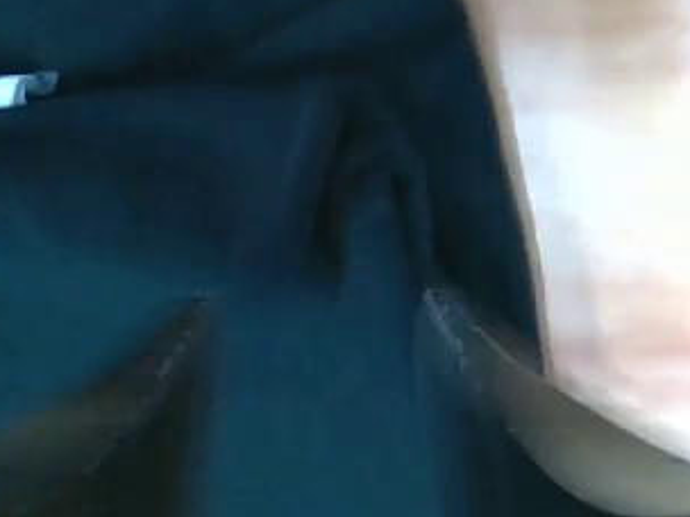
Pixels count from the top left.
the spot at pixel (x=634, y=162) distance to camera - 0.189 metres
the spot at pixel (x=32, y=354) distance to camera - 0.265 metres
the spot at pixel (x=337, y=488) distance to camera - 0.254 metres
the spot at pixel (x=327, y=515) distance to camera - 0.262 metres
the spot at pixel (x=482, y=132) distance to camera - 0.192 metres
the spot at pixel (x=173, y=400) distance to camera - 0.098 metres
